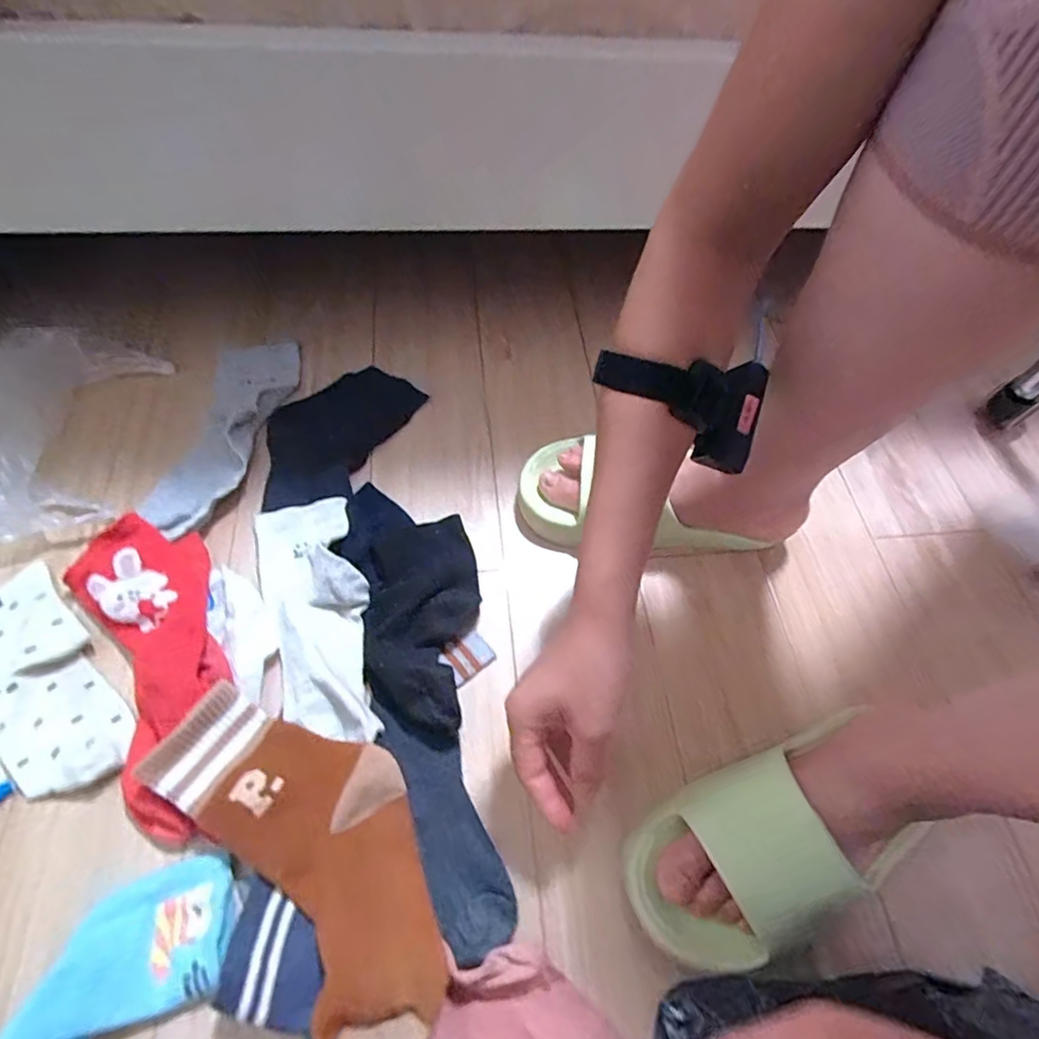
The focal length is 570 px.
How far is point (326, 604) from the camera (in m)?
0.455
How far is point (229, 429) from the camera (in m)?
0.562
